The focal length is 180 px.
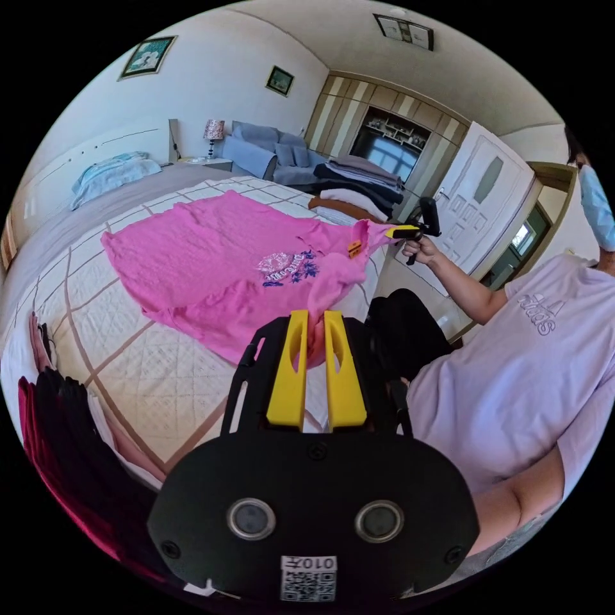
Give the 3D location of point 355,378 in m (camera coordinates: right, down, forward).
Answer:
(0.021, 0.029, 0.077)

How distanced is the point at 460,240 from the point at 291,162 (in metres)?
2.721

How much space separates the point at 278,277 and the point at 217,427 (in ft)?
1.052

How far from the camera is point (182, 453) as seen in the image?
0.505 feet

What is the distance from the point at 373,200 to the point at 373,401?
0.783 m

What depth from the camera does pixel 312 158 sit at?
8.621 feet

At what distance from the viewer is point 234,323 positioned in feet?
0.970

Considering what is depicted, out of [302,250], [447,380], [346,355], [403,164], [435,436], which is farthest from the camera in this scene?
[403,164]

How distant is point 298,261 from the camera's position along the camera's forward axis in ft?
1.526

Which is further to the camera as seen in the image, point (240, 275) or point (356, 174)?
point (356, 174)

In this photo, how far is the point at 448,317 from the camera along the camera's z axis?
1879 millimetres

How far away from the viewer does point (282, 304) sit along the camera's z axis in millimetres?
357

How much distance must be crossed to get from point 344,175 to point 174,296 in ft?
2.338

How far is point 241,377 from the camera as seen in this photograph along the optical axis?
0.250 feet

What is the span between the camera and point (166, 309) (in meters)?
0.246

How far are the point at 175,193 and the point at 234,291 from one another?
0.784 m

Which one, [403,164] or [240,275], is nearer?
[240,275]

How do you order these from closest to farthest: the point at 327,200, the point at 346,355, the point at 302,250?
the point at 346,355, the point at 302,250, the point at 327,200

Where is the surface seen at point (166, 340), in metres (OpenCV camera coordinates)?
(-0.237, 0.044, 0.241)

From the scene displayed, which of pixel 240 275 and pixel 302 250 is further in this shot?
pixel 302 250

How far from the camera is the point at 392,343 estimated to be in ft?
1.582

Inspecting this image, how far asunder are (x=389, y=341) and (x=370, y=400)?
0.474m

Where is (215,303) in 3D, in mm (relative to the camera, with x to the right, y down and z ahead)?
(-173, -18, 304)
